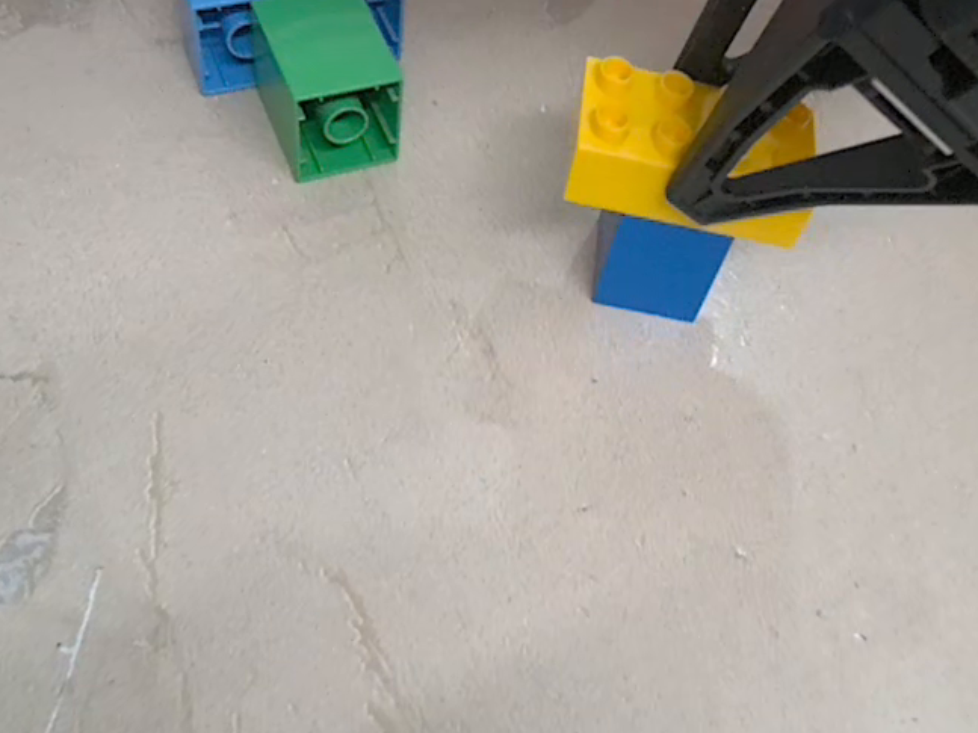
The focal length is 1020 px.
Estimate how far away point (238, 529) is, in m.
0.238
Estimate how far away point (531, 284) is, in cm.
29.2
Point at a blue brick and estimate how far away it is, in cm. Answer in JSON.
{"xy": [653, 259], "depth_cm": 27.9}
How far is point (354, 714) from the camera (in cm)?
22.3
